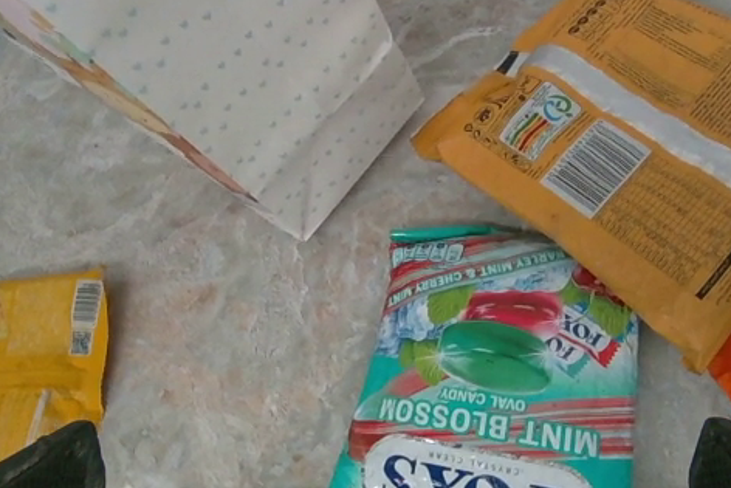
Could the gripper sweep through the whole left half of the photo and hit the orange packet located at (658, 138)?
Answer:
No
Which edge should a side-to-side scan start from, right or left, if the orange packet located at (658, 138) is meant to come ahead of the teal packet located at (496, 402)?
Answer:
Right
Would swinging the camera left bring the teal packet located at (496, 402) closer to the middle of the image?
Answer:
No
